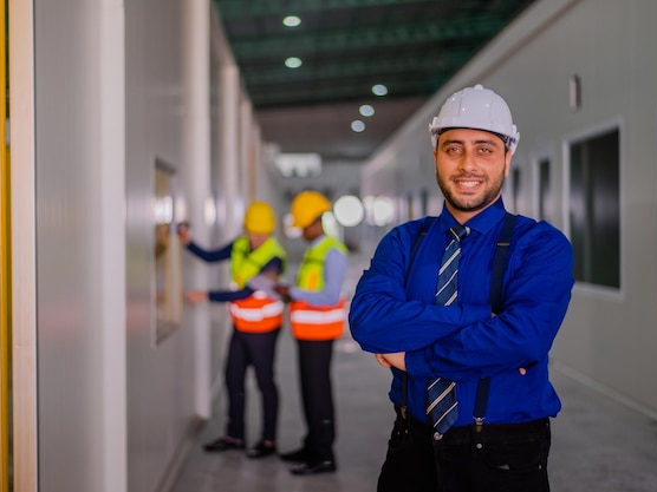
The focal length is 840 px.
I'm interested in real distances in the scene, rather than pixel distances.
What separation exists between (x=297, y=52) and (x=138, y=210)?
9885 millimetres

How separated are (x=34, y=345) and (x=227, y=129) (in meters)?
6.69

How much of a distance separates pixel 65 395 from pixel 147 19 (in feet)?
6.40

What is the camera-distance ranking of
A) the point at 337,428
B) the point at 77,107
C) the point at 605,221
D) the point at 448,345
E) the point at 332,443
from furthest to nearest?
the point at 605,221, the point at 337,428, the point at 332,443, the point at 77,107, the point at 448,345

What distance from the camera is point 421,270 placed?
83.4 inches

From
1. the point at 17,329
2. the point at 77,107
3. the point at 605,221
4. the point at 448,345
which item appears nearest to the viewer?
the point at 448,345

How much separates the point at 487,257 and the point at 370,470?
2.95 m

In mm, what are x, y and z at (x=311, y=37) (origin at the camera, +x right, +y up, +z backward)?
(-255, 3109, -12552)

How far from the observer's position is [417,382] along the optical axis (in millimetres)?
2089

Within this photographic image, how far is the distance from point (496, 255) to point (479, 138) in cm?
29

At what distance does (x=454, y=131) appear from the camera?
209 cm

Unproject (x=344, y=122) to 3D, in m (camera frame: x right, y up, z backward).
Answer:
(0.41, 3.19, -21.70)

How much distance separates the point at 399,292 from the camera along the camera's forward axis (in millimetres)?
2141

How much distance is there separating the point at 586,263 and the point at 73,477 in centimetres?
577

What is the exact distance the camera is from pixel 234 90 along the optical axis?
31.3 ft

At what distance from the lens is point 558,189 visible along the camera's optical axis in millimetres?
8288

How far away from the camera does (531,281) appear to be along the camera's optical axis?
1951mm

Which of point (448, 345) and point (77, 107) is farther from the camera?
point (77, 107)

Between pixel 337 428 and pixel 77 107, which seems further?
pixel 337 428

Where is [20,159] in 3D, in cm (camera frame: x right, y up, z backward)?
(-88, 25, -241)

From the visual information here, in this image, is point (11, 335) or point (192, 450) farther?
point (192, 450)

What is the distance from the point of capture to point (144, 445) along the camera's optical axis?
3.80 metres

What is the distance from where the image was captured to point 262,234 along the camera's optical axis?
5.09 m
